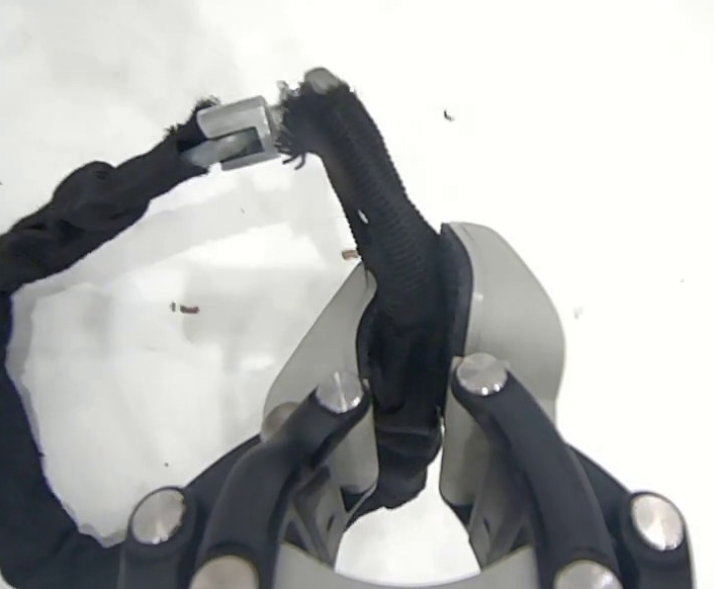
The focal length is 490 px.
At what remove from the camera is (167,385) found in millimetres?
233

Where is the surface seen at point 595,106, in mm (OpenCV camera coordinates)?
(144, -116, 274)

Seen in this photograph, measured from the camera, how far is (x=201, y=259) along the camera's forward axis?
237 millimetres

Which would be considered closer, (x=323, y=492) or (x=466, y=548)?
(x=323, y=492)

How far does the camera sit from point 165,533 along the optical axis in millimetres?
74

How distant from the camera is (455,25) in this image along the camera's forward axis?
0.260 metres

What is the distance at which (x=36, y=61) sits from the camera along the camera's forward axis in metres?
0.227

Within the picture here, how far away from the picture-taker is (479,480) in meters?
0.086

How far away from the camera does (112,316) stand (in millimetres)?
230

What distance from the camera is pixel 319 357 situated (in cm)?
10.2

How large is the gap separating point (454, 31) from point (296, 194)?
13.2cm

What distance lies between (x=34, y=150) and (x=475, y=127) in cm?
21.3

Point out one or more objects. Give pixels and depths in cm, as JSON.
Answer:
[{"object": "black cloth-sleeved lock", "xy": [391, 233], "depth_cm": 10.2}]

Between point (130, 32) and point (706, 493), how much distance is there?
0.417 metres

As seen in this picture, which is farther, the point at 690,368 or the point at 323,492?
the point at 690,368

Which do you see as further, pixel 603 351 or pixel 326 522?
pixel 603 351

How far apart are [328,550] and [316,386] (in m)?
0.028

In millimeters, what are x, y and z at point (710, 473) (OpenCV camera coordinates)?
(223, 116, 282)
